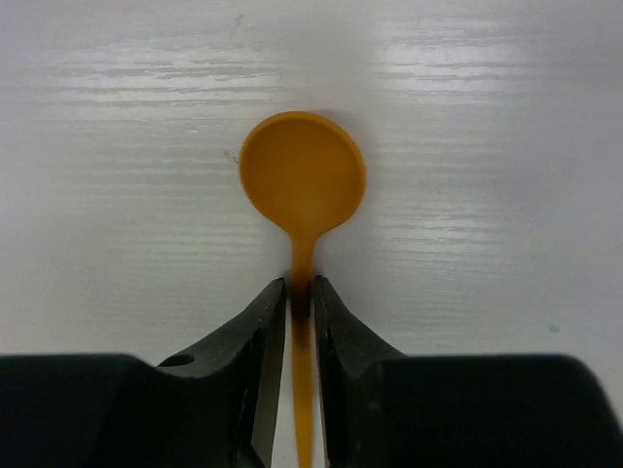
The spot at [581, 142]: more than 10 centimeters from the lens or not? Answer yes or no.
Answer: Yes
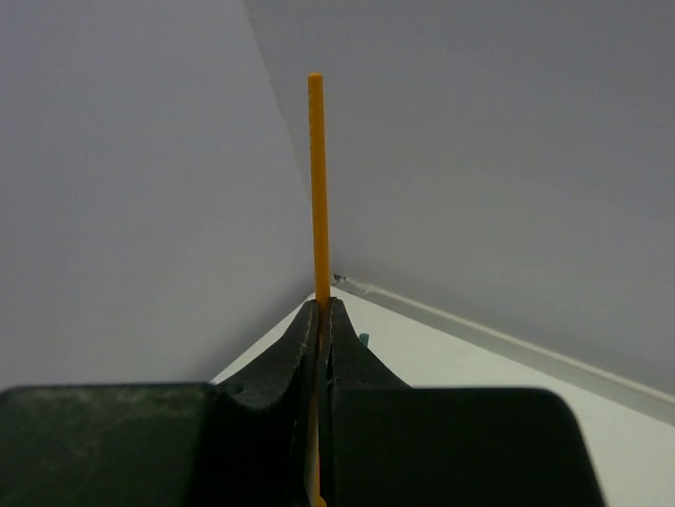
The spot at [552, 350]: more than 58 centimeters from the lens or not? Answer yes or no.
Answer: No
